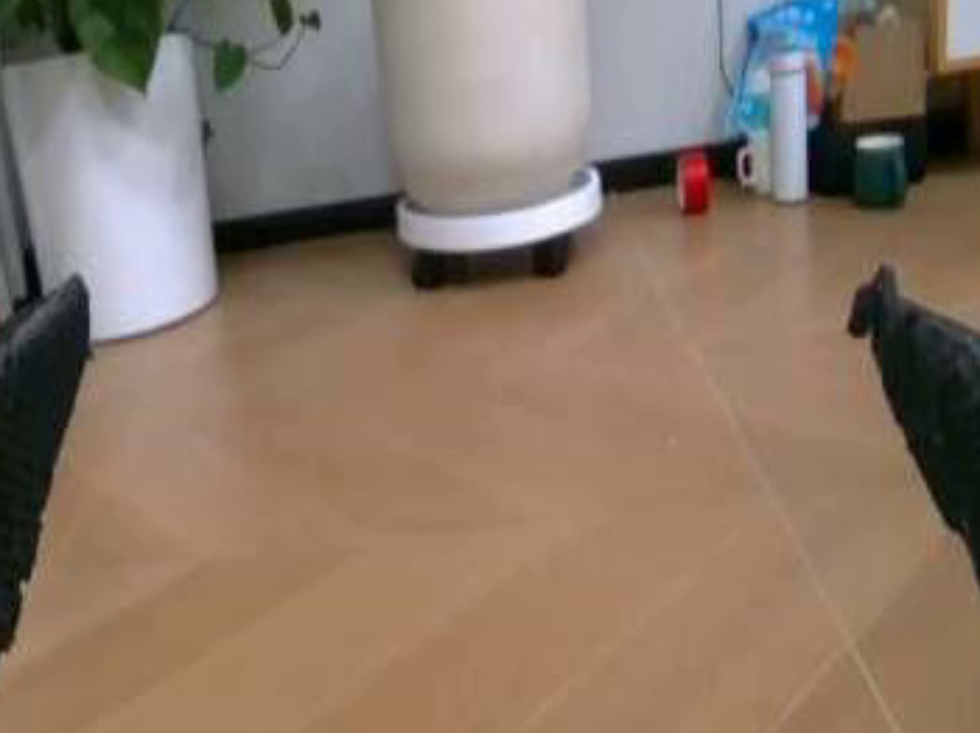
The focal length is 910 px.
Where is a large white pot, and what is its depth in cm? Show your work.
Location: (105, 152)
Endpoints: (26, 207), (202, 176)
Size in the image = √((202 - 26)² + (207 - 176)²) = 179 px
Real size ≈ 34.1 cm
Distance = focal length · real size / size in the image = 910 · 34.1 / 179 = 173.4 cm
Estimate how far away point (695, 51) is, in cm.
202.7
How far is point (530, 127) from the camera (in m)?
1.59
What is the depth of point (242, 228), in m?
2.24
